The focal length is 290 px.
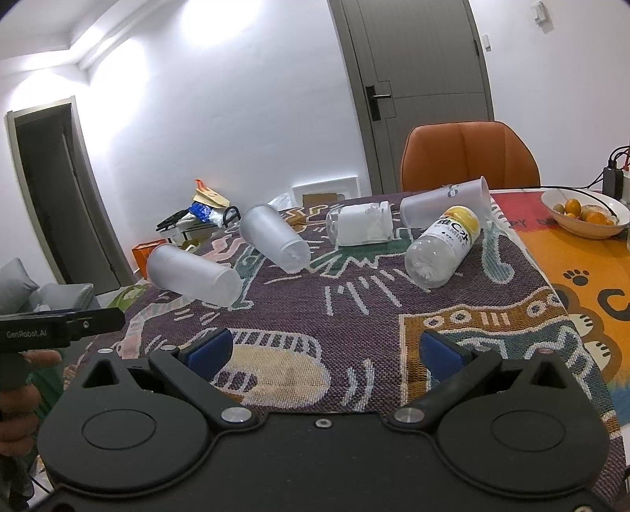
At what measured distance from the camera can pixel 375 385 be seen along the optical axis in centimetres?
23.1

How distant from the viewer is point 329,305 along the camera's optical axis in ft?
1.16

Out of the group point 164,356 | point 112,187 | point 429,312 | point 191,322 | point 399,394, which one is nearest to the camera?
point 164,356

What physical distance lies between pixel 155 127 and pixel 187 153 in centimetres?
39.6

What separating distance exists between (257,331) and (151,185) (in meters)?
2.38

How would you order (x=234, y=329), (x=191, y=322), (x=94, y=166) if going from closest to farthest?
(x=234, y=329) < (x=191, y=322) < (x=94, y=166)

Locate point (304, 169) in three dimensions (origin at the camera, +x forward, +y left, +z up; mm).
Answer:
(1871, 122, 599)

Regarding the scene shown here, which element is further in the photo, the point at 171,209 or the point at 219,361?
the point at 171,209

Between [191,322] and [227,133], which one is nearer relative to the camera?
[191,322]

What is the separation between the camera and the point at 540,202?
1.613 feet

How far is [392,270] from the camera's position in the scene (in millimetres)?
386

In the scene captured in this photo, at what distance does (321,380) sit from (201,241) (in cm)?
207.3

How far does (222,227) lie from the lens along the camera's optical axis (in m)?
1.94

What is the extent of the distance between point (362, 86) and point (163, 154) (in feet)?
5.19

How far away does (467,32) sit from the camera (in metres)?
1.22

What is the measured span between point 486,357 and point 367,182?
1844 millimetres

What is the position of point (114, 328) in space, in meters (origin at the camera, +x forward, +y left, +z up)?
(0.171, 0.152, -0.049)

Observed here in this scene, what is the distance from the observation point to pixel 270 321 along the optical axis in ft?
1.14

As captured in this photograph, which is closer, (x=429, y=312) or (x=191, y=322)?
(x=429, y=312)

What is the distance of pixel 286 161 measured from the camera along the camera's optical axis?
1864 mm

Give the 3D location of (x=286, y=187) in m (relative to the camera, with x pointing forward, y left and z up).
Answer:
(1.953, 0.253, 0.500)

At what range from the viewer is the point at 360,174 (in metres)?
1.81

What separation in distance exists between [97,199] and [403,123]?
2627mm
